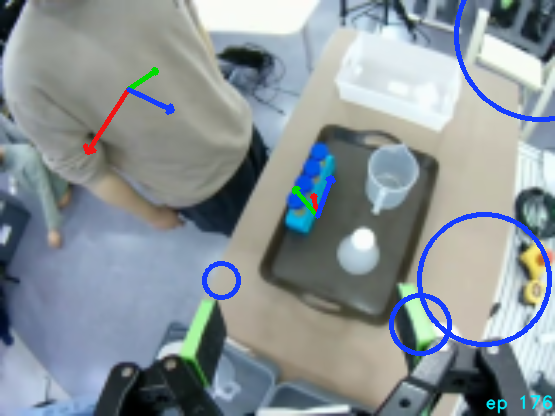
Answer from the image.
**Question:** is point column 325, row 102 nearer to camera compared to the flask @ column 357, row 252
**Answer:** nope

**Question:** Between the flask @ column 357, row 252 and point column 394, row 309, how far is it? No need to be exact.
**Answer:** Around 150 mm.

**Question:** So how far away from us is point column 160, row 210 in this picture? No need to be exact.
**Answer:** Point column 160, row 210 sits about 790 mm away.

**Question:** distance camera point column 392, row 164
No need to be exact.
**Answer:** Looks like 629 mm.

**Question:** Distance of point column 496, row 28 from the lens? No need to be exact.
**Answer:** Roughly 1630 mm.

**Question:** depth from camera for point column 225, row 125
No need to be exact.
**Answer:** 689 mm from the camera.

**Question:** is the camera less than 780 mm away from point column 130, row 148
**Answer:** yep

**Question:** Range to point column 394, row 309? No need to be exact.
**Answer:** Looks like 561 mm.

